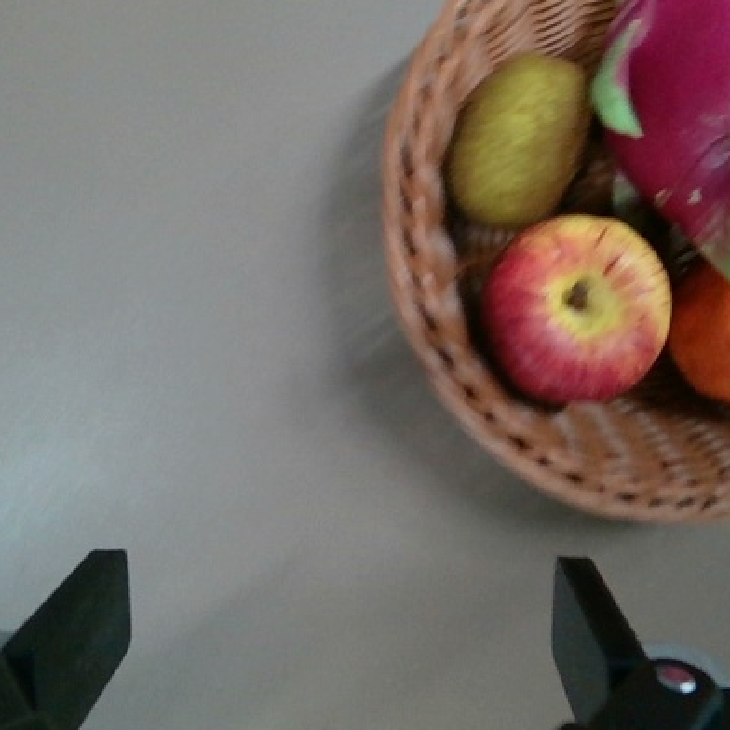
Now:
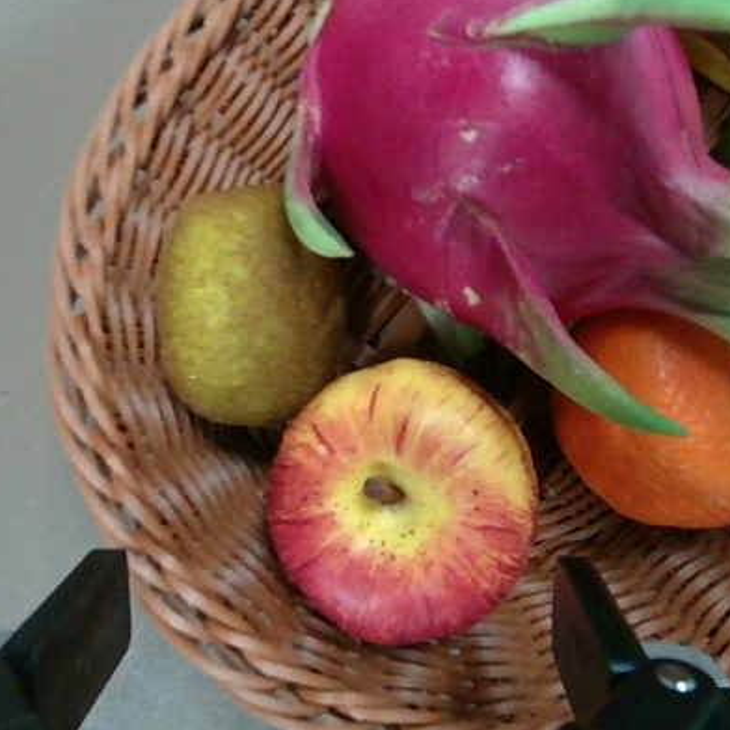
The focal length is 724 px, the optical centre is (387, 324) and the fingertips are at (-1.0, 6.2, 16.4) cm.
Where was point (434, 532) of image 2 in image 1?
[605, 331]
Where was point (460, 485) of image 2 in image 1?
[635, 309]
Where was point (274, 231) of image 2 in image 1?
[579, 99]
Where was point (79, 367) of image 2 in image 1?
[415, 133]
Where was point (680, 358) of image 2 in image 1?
out of view
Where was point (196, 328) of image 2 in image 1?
[502, 141]
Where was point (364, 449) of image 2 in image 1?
[583, 263]
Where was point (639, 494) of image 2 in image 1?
[722, 367]
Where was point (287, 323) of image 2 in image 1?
[558, 163]
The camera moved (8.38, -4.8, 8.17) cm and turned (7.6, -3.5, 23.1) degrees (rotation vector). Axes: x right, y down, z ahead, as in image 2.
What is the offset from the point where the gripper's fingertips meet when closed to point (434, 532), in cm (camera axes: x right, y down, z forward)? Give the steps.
Same point in image 1: (605, 331)
Lens distortion: small
With the camera's turn undone = (605, 331) rotated by (-7.6, 3.5, -23.1) degrees = (658, 329)
Disparity in x = 658 − 434 = 224 px
Pixels from centre = 658 − 387 = 271 px
Depth = (focal length × move right − pixels from centre × move ahead) / disparity = (724 × 8.38 − 271 × 8.17) / 224 = (6067.12 − 2214.07) / 224 = 3853.05 / 224 = 17.2 cm
Right of the camera = (x − centre x) × depth / focal length = (434 − 387) × 17.2 / 724 = 1.1 cm
Down from the camera = (y − centre y) × depth / focal length = (532 − 324) × 17.2 / 724 = 4.9 cm
From the fingertips = (right, down, depth) − fingertips = (1.1, 4.9, 17.2) − (-1.0, 6.2, 16.4) = (2.1, -1.3, 0.8) cm
Is that point where the fingertips would close? maybe
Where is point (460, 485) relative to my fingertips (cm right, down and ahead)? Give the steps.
Same point in image 1: (635, 309)
Lens distortion: small
With the camera's turn undone = (635, 309) rotated by (-7.6, 3.5, -23.1) degrees = (676, 296)
Disparity in x = 676 − 460 = 216 px
Pixels from centre = 676 − 387 = 289 px
Depth = (focal length × move right − pixels from centre × move ahead) / disparity = (724 × 8.38 − 289 × 8.17) / 216 = (6067.12 − 2361.13) / 216 = 3705.99 / 216 = 17.2 cm
Right of the camera = (x − centre x) × depth / focal length = (460 − 387) × 17.2 / 724 = 1.7 cm
Down from the camera = (y − centre y) × depth / focal length = (485 − 324) × 17.2 / 724 = 3.8 cm
From the fingertips = (right, down, depth) − fingertips = (1.7, 3.8, 17.2) − (-1.0, 6.2, 16.4) = (2.7, -2.4, 0.8) cm
Is that point where the fingertips would close? no
